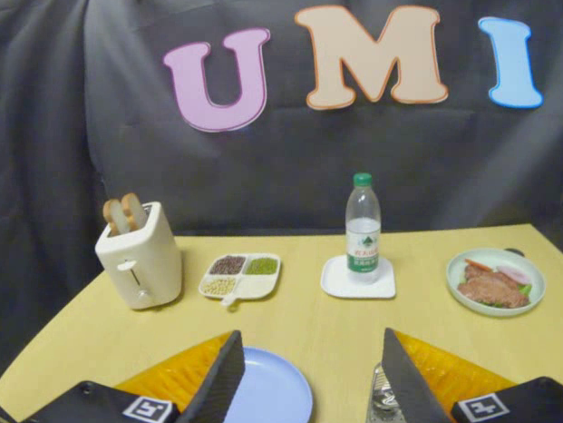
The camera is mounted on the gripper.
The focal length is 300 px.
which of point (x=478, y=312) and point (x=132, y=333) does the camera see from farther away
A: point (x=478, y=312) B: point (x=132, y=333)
B
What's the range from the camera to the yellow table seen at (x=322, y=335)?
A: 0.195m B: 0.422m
B
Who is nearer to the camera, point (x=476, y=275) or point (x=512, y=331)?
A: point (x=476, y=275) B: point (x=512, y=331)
B
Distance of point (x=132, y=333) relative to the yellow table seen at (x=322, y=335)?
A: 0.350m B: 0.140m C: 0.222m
A
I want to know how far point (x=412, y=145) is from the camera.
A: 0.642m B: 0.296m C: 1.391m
A
